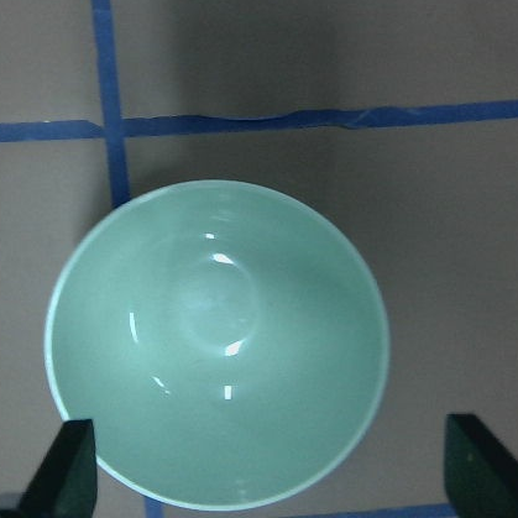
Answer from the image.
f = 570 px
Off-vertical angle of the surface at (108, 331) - 28°
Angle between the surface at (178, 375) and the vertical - 63°
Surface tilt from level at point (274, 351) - 24°
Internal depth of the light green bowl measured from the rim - 61 mm
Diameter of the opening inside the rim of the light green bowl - 140 mm
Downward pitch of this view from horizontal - 76°
